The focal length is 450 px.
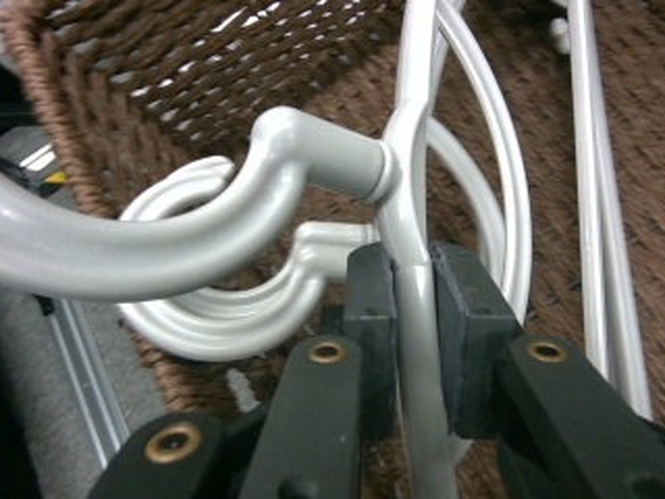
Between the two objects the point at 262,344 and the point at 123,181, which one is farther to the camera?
the point at 123,181

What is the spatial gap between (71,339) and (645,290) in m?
1.25

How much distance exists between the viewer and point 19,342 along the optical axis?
118.8 cm

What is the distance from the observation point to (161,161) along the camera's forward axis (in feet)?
0.70

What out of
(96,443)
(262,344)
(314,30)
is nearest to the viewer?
(262,344)

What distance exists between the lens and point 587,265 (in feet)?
0.62

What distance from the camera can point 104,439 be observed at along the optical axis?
106.6 cm

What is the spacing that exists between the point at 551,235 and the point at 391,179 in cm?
15.0

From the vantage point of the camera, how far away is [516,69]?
0.771 feet

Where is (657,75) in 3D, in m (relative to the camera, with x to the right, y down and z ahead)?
(0.164, -0.088, 0.212)

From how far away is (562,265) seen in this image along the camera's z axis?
0.21 meters

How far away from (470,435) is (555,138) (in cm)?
19.1

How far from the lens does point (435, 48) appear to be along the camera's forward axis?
4.55 inches

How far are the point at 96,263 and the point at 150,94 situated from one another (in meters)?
0.18

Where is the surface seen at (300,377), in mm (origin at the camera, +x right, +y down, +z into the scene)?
(-4, 18, 64)

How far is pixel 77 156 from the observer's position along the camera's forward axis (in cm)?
15.9

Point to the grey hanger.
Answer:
(410, 196)

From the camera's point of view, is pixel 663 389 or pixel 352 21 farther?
pixel 352 21
